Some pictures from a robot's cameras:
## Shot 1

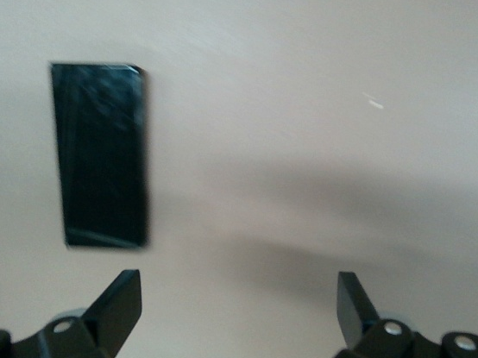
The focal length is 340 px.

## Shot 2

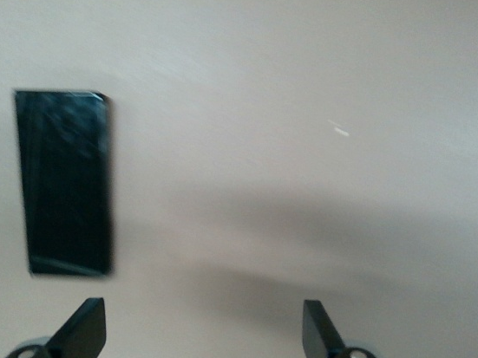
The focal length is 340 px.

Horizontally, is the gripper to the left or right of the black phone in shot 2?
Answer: right
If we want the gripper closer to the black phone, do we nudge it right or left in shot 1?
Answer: left
